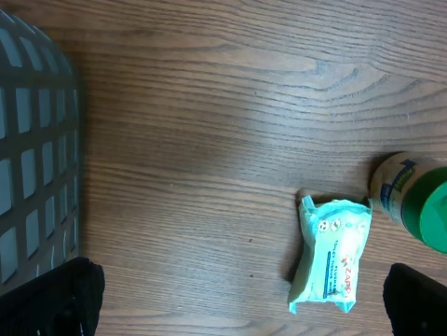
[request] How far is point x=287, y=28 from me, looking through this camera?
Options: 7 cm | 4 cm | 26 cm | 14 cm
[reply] 26 cm
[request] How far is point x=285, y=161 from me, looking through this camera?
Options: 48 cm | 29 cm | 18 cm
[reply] 29 cm
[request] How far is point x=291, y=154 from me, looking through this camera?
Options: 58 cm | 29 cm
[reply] 29 cm
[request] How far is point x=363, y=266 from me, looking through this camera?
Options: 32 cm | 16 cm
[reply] 32 cm
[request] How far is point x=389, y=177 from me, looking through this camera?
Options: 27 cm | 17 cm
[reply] 27 cm
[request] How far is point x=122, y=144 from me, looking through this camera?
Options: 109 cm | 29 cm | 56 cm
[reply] 29 cm
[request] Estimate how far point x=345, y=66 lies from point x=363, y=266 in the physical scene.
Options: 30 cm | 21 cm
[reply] 21 cm
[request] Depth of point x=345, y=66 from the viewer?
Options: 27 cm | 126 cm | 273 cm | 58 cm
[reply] 27 cm
